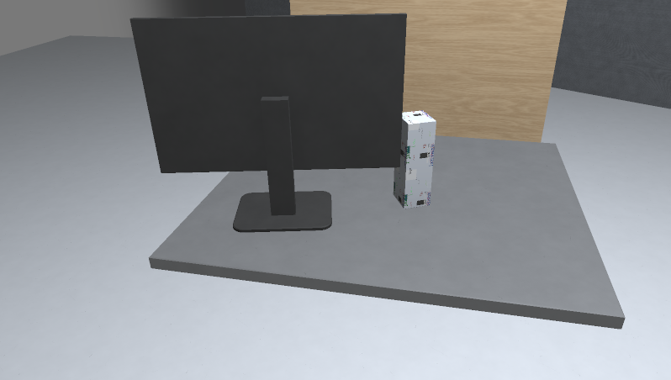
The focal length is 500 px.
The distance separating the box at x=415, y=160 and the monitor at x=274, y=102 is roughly 34 cm.
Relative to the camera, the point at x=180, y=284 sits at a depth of 199 cm.
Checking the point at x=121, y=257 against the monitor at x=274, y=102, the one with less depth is the monitor at x=274, y=102.
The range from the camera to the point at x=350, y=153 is 111 cm.
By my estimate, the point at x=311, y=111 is 106 cm from the camera.
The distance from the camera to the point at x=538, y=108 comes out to 175 cm.
